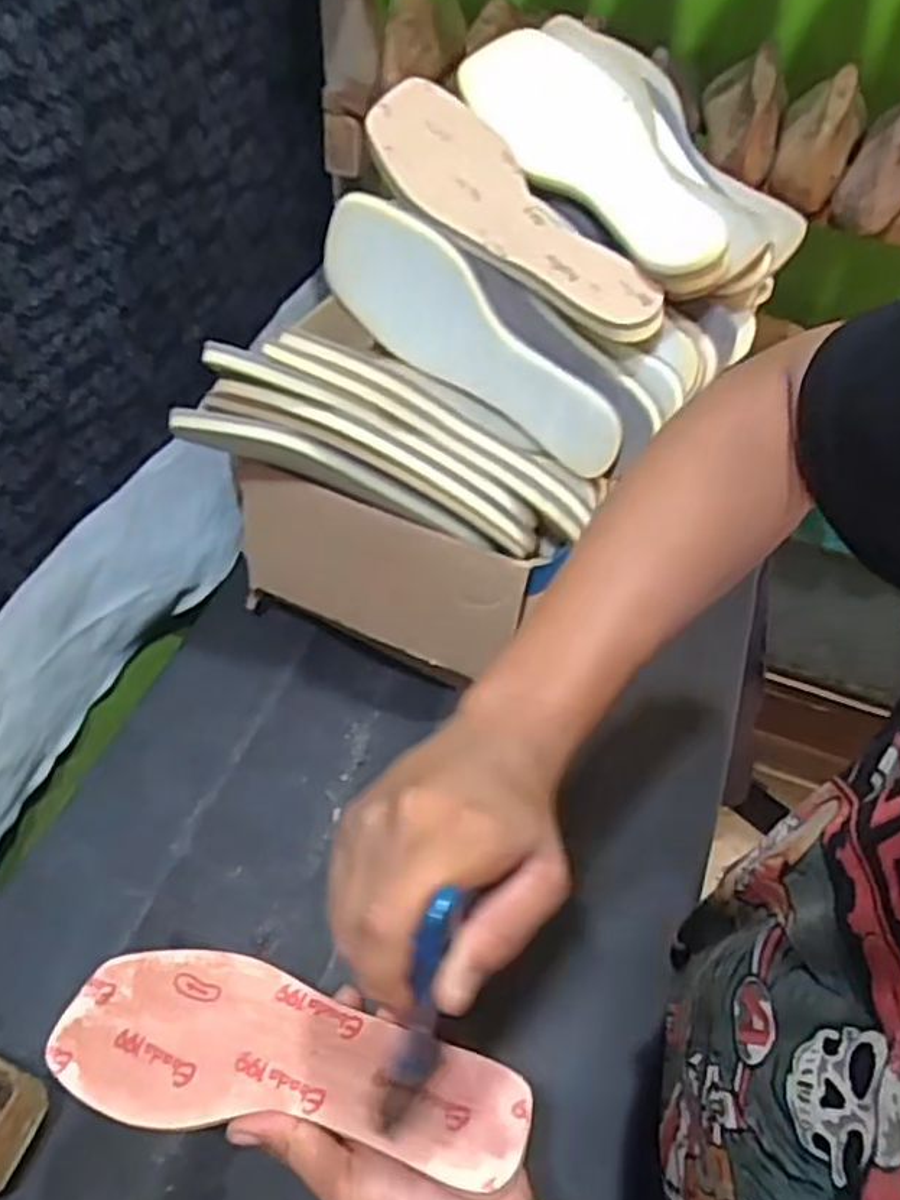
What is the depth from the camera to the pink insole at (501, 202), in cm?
54.5
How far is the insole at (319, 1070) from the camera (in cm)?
40.8
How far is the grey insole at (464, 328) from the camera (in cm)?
57.5
